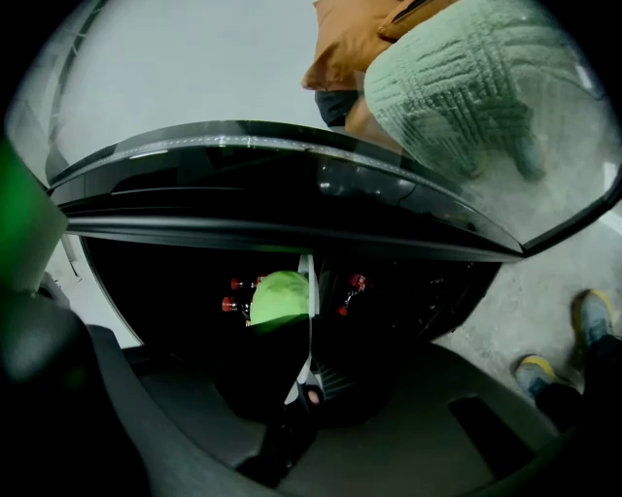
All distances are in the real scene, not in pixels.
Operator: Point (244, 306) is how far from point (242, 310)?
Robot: Around 1.0 centimetres, point to point.
